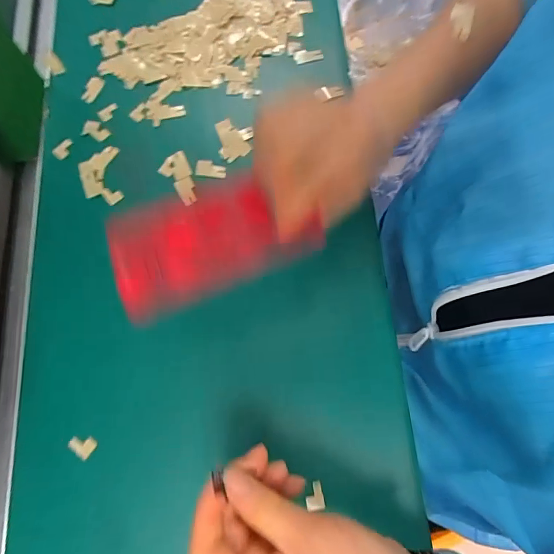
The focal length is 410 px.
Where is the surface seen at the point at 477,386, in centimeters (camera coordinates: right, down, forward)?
(12.0, 6.5, 24.4)

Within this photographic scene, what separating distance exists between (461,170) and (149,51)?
0.335 meters

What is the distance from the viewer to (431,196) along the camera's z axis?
0.287 metres

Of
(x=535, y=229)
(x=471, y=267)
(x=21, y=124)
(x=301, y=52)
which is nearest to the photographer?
(x=535, y=229)

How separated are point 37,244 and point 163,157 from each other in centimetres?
13.7

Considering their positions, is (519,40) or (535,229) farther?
(519,40)

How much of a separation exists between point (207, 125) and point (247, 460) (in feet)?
0.994

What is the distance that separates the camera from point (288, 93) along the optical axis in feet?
1.323

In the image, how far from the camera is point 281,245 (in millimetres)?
237

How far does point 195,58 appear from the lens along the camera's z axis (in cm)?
41.0

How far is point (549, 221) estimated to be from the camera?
0.643 feet

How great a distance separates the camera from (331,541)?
0.193 meters

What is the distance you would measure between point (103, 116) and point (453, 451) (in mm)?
422

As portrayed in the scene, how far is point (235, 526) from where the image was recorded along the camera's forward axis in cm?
21.1

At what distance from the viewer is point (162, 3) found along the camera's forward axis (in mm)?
450

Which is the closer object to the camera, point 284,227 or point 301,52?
point 284,227

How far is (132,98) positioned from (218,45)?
10.3cm

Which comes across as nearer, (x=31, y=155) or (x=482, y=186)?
(x=482, y=186)

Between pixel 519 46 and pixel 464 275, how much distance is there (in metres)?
0.133

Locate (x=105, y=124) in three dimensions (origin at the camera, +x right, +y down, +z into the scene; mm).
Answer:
(-166, -148, 395)

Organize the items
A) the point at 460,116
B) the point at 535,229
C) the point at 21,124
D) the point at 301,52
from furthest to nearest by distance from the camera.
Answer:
the point at 301,52 → the point at 21,124 → the point at 460,116 → the point at 535,229

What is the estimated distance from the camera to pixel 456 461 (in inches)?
11.48

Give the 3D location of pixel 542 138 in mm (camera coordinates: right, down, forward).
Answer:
(136, -71, 208)
